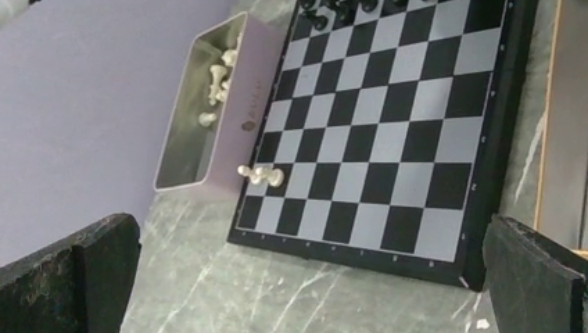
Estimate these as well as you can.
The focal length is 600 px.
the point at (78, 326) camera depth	4.7 in.
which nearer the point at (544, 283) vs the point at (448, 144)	The point at (544, 283).
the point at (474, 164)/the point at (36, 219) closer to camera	The point at (474, 164).
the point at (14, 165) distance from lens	27.6 in.
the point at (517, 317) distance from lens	4.7 in.
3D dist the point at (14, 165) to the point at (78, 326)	25.4 in.
